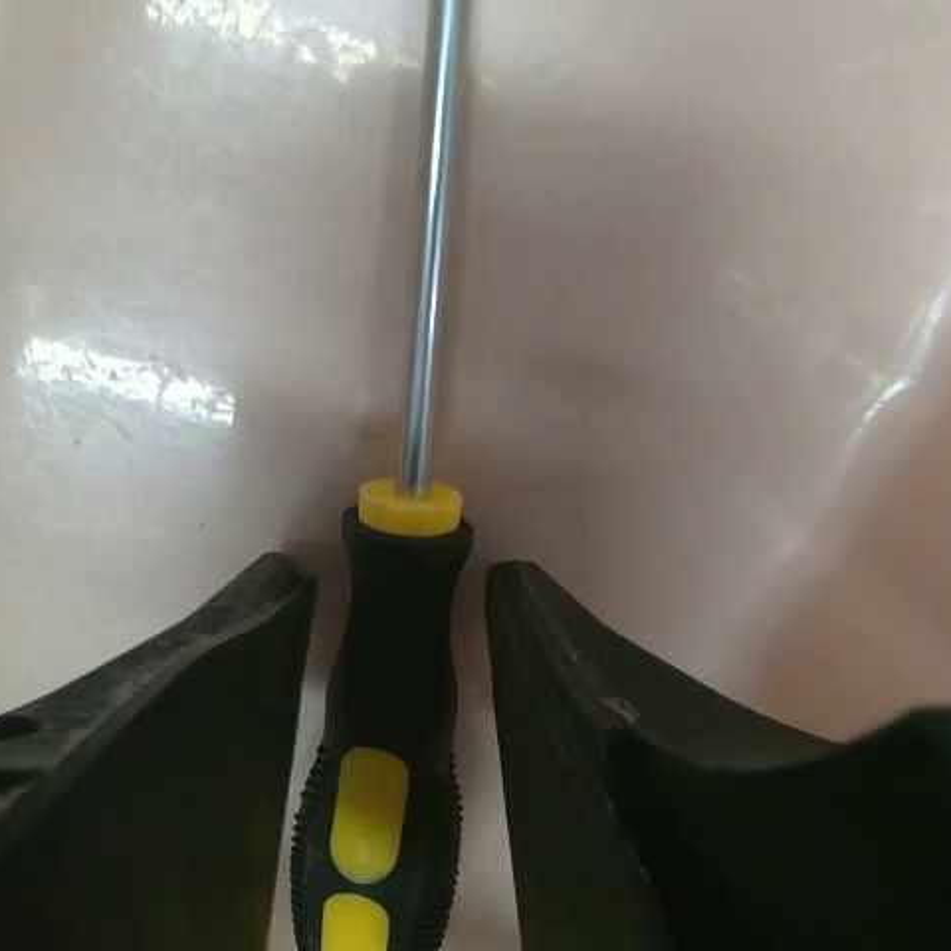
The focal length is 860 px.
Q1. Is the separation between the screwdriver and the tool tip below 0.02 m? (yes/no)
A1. no

